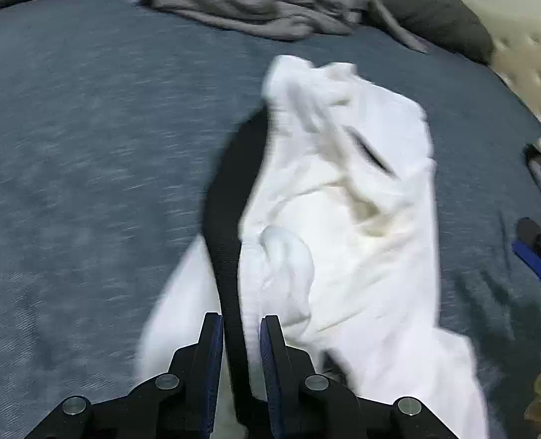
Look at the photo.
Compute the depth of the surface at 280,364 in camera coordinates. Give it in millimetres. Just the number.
84
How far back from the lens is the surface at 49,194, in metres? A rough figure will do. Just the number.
0.18
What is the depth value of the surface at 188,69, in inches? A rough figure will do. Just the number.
13
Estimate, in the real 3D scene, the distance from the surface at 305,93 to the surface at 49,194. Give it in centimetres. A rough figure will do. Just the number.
21
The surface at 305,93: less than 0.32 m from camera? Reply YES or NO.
YES.
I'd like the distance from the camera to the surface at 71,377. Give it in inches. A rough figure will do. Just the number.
5
